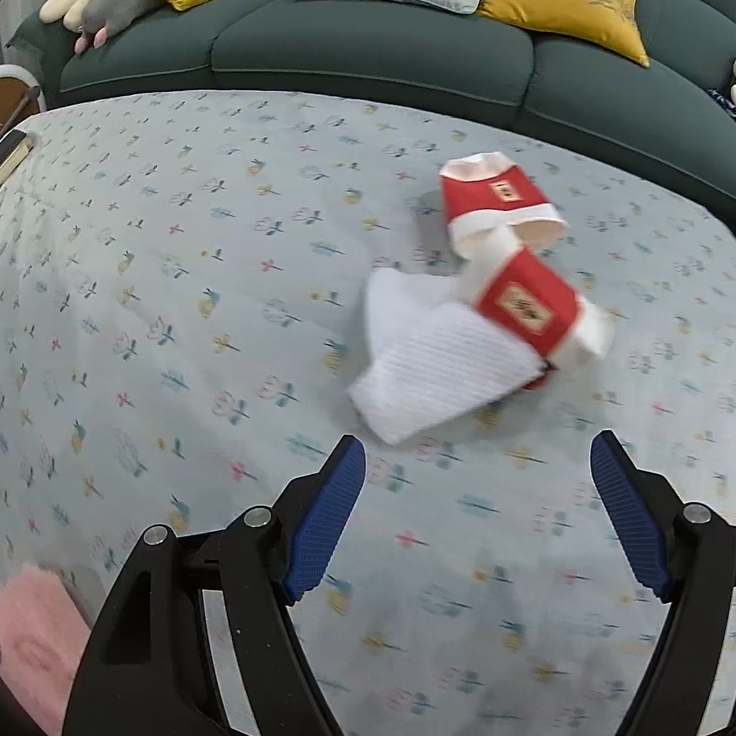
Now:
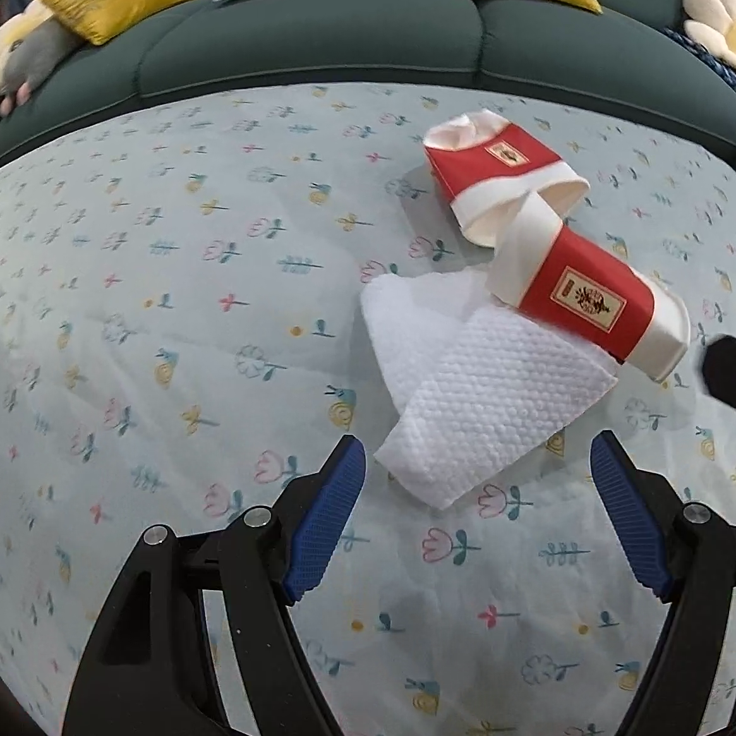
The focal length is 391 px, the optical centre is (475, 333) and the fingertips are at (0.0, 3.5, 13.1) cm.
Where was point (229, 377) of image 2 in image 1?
[255, 319]
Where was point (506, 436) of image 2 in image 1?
[444, 396]
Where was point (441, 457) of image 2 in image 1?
[395, 401]
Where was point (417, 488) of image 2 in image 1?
[373, 421]
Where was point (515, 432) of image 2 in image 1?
[451, 394]
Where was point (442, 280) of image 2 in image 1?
[430, 280]
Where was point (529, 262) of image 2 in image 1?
[486, 273]
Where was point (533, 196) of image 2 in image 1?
[503, 225]
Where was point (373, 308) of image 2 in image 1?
[373, 289]
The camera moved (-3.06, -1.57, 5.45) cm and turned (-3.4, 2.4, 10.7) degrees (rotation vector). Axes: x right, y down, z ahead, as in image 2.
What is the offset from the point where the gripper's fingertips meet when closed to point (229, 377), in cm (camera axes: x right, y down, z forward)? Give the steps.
Same point in image 1: (255, 319)
Lens distortion: too large to triangulate
Depth ≈ 15.7 cm
Right of the camera ≈ -11.6 cm
Down from the camera ≈ 2.1 cm
From the fingertips = (right, down, depth) - fingertips = (-11.6, 2.1, 15.7) - (0.0, 3.5, 13.1) = (-11.6, -1.4, 2.6) cm
If I closed now, would that point be between the fingertips? no
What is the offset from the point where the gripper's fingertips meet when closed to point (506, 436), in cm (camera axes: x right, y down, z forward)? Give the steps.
Same point in image 1: (444, 396)
Lens distortion: small
Without the rotation = (444, 396) rotated by (3.4, -2.4, -10.7) degrees = (438, 379)
Disparity in x = 438 - 506 = -68 px
Pixels from centre = 438 - 475 = -37 px
Depth = (focal length · move right - pixels from centre · move ahead) / disparity = (391 · (-3.06) - (-37) · 5.45) / (-68) = (-1196.46 - (-201.65)) / (-68) = -994.81 / (-68) = 14.6 cm
Right of the camera = (x - centre x) · depth / focal length = (506 - 475) · 14.6 / 391 = 1.2 cm
Down from the camera = (y - centre y) · depth / focal length = (436 - 333) · 14.6 / 391 = 3.8 cm
From the fingertips = (right, down, depth) - fingertips = (1.2, 3.8, 14.6) - (0.0, 3.5, 13.1) = (1.2, 0.3, 1.5) cm
If I closed now, would that point be between the fingertips? maybe
